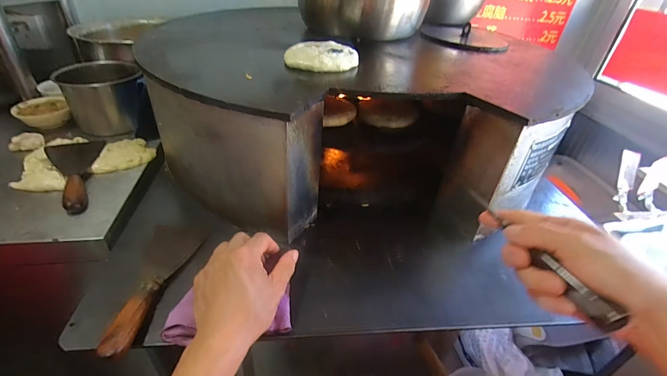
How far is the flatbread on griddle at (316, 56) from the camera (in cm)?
47.0
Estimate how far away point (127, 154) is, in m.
0.59
